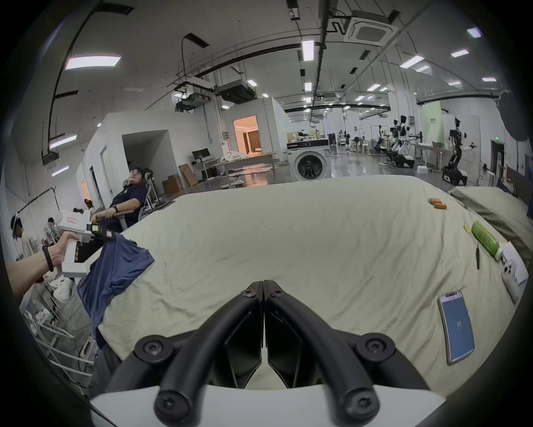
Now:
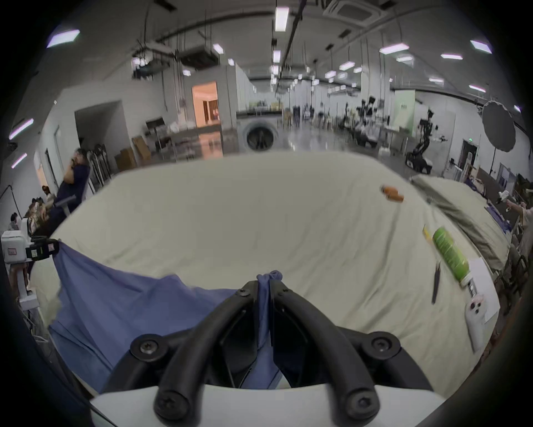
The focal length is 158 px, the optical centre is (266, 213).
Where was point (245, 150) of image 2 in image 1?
[297, 178]
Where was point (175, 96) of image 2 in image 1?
[218, 129]
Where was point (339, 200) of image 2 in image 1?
[402, 212]
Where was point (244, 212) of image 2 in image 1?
[338, 223]
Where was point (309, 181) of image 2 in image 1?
[376, 200]
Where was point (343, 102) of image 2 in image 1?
[376, 124]
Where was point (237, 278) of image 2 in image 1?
[354, 264]
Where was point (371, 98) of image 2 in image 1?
[402, 117]
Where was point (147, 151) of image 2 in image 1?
[193, 179]
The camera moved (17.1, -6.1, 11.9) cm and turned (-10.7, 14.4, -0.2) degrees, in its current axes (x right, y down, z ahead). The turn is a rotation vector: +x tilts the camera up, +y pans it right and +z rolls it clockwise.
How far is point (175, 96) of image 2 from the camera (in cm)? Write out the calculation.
Match in image 1: (218, 129)
Lens distortion: too large to triangulate
Estimated depth ≈ 448.2 cm
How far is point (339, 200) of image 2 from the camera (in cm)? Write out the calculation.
Match in image 1: (402, 212)
Lens distortion: too large to triangulate
Estimated depth ≈ 44.3 cm
